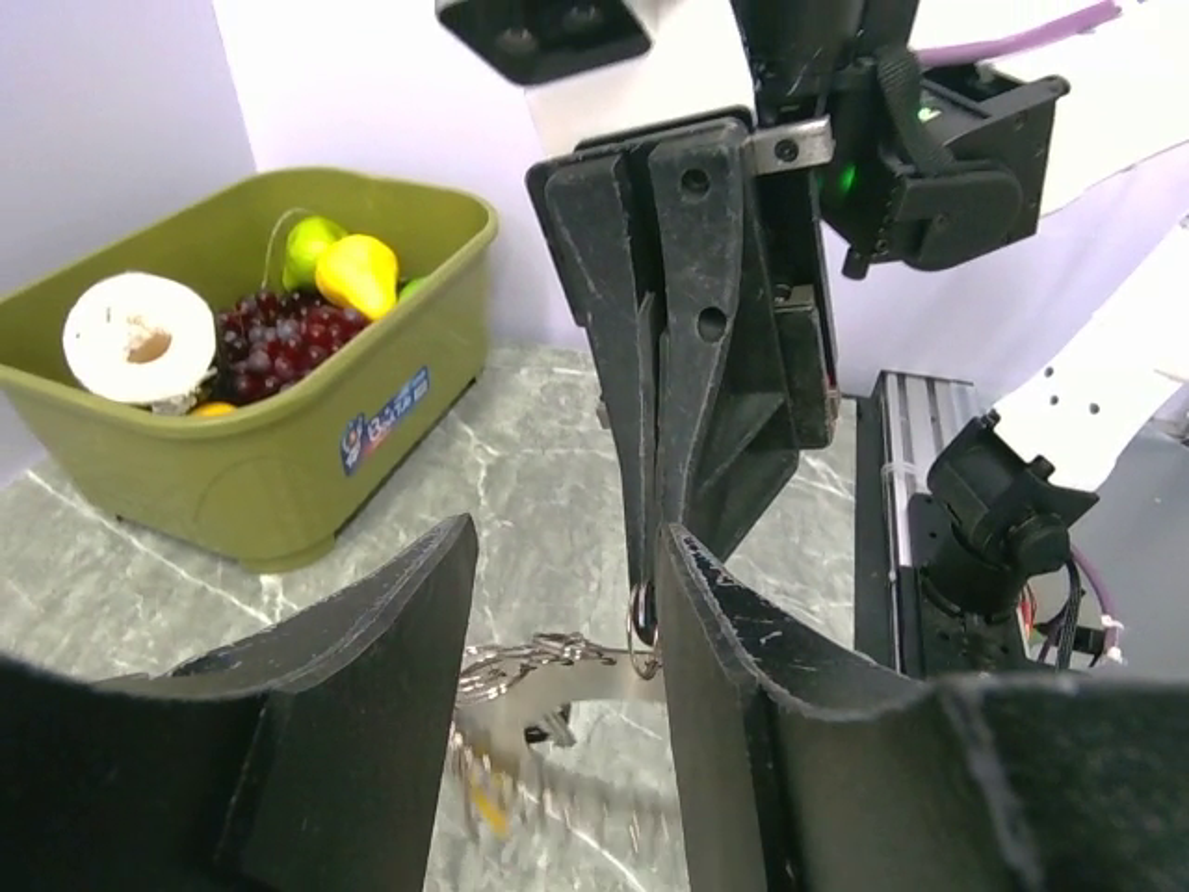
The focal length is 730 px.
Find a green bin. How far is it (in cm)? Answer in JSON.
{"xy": [257, 484], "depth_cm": 47.7}
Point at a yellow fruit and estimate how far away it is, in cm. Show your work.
Pixel: (357, 270)
Opposite edges: (319, 255), (395, 289)
Size in the image = sqrt((395 - 319)^2 + (289 - 255)^2) = 83 px
Physical size: about 7.8 cm
Distance = focal length * physical size / size in the image = 730 * 7.8 / 83 = 68.6 cm
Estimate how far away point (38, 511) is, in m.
0.595
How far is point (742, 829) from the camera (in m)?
0.066
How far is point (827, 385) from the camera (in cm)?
21.2
